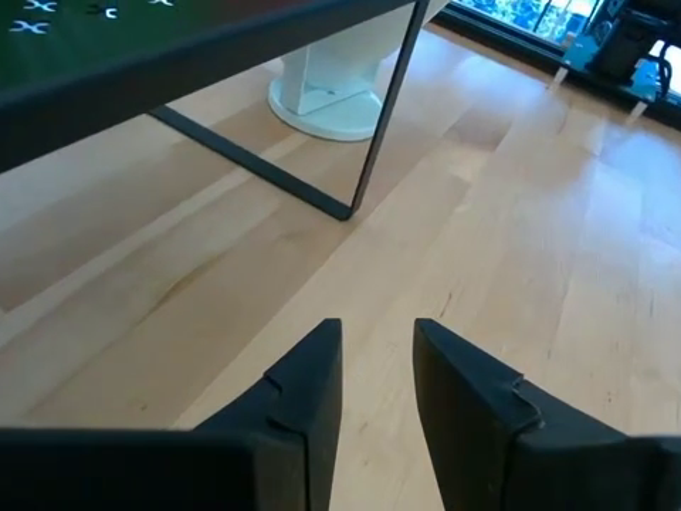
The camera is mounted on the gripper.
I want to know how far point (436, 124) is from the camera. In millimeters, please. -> About 439 millimeters from the camera.
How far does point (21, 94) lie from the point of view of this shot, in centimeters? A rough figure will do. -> Close to 7 centimeters.
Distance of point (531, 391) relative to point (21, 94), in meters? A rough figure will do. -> The distance is about 0.09 meters.
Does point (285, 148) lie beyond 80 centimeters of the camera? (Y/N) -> N
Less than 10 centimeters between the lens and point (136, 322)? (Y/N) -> N
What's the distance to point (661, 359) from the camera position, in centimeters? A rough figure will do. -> Somewhere near 29 centimeters.
